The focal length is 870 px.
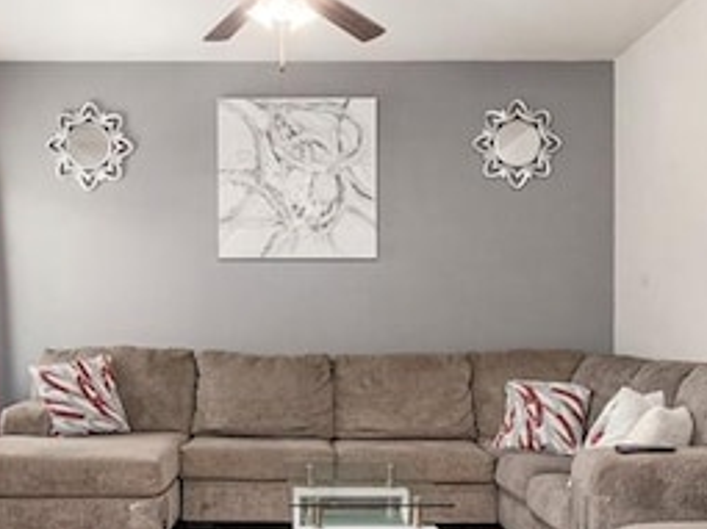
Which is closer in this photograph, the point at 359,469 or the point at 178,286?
the point at 359,469

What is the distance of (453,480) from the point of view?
169 inches

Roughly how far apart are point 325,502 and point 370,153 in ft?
8.31

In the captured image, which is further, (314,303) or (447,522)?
(314,303)

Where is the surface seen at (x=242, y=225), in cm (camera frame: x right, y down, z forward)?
(-68, -22, 526)

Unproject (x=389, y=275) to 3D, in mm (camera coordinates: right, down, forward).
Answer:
(203, 82, 5345)

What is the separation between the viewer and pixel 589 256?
545 cm

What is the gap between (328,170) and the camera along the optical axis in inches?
210

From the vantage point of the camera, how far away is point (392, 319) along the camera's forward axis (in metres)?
5.34

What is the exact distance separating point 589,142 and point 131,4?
2.81 meters

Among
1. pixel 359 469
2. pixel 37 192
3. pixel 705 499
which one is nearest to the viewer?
pixel 705 499

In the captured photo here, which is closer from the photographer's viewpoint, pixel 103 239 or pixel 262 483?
pixel 262 483

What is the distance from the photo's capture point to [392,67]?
5422 mm

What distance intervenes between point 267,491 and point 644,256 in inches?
96.9

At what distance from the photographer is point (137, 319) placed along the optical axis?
17.0ft

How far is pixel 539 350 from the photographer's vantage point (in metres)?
5.13

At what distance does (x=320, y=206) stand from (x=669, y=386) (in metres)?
2.31

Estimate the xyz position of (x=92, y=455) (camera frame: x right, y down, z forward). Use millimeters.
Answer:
(-1169, 856, 3740)

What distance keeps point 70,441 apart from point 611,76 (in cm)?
380

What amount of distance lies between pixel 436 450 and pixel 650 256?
1.62 m

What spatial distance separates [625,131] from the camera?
17.5 ft

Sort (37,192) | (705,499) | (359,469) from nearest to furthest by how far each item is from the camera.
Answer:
1. (705,499)
2. (359,469)
3. (37,192)

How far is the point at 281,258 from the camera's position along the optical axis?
208 inches
